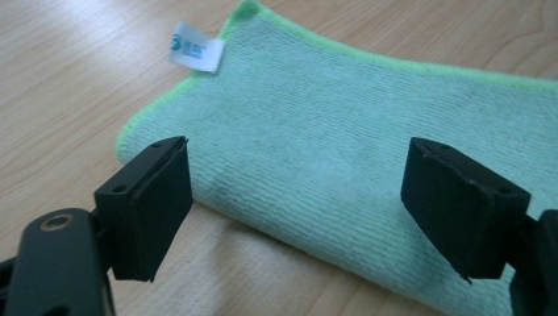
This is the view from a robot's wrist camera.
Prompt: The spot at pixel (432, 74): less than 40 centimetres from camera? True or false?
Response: True

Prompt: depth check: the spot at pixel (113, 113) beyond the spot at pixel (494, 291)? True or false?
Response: True

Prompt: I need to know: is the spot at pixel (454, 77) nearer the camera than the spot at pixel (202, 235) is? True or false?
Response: False

